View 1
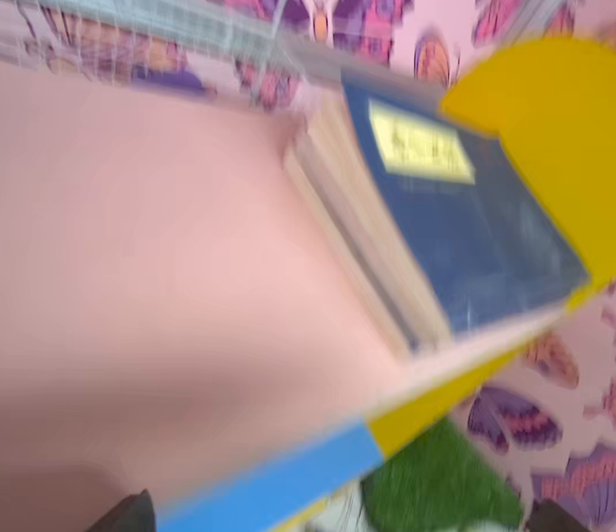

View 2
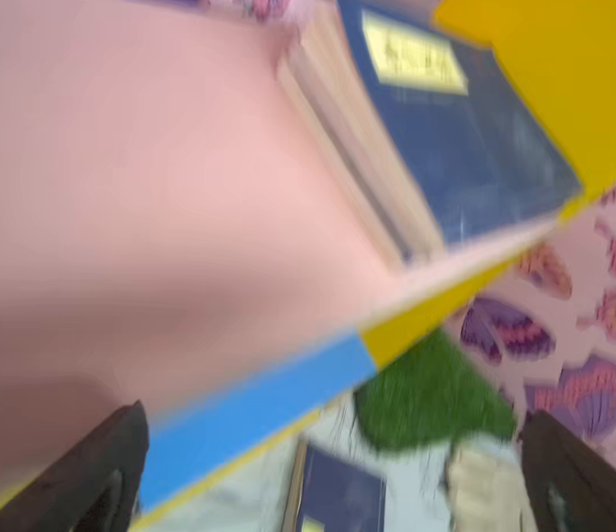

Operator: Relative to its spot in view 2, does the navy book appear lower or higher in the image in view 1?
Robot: lower
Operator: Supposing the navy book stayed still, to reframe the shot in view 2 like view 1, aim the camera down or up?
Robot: up
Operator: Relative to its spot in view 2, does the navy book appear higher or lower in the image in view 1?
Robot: lower
